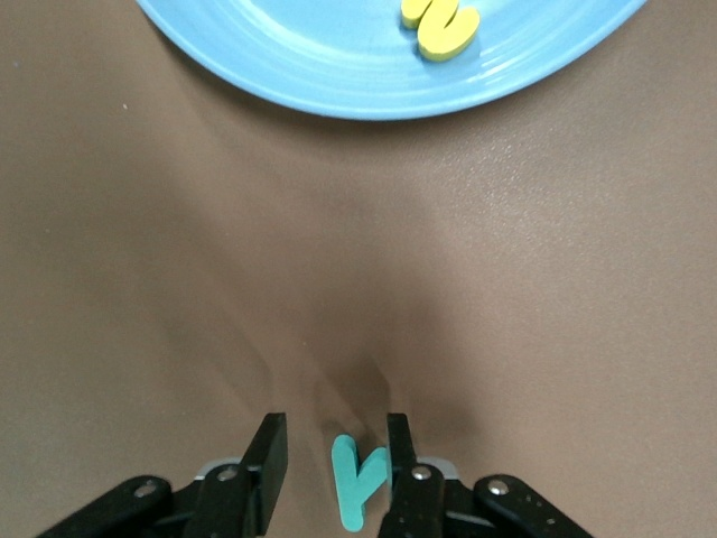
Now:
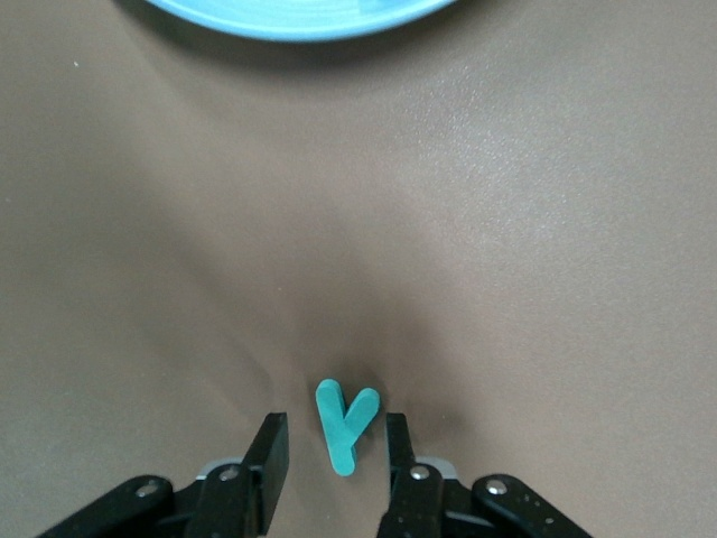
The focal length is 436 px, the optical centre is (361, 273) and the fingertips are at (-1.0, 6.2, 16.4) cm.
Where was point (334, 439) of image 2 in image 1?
[346, 496]
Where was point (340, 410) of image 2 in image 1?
[353, 469]
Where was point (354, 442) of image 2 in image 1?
[365, 500]
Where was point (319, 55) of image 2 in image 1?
[367, 131]
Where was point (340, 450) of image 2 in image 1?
[350, 507]
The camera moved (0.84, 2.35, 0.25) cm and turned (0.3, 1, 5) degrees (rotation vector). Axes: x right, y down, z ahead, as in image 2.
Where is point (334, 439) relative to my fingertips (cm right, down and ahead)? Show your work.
Match in image 1: (346, 496)
Lens distortion: small
Without the rotation = (346, 496) rotated by (-0.3, -1, -5) degrees = (358, 500)
Parallax in y = 500 - 439 = 61 px
Pixels from centre = 500 - 273 = 227 px
Depth = (focal length · move down - pixels from centre · move ahead) / parallax = (436 · 2.35 - 227 · 0.25) / 61 = (1024.6 - 56.75) / 61 = 967.85 / 61 = 15.9 cm
Right of the camera = (x - centre x) · depth / focal length = (334 - 361) · 15.9 / 436 = -1.0 cm
Down from the camera = (y - centre y) · depth / focal length = (439 - 273) · 15.9 / 436 = 6.1 cm
Offset = (right, down, depth) - fingertips = (-1.0, 6.1, 15.9) - (-1.0, 6.2, 16.4) = (0.0, -0.1, -0.5) cm
Between the fingers? yes
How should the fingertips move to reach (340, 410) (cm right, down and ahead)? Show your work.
Match in image 1: (353, 469)
Lens distortion: small
Without the rotation = (353, 469) rotated by (-0.3, -1, -5) degrees = (363, 472)
Parallax in y = 472 - 410 = 62 px
Pixels from centre = 472 - 273 = 199 px
Depth = (focal length · move down - pixels from centre · move ahead) / parallax = (436 · 2.35 - 199 · 0.25) / 62 = (1024.6 - 49.75) / 62 = 974.85 / 62 = 15.7 cm
Right of the camera = (x - centre x) · depth / focal length = (340 - 361) · 15.7 / 436 = -0.8 cm
Down from the camera = (y - centre y) · depth / focal length = (410 - 273) · 15.7 / 436 = 4.9 cm
Offset = (right, down, depth) - fingertips = (-0.8, 4.9, 15.7) - (-1.0, 6.2, 16.4) = (0.2, -1.3, -0.7) cm
Between the fingers? maybe
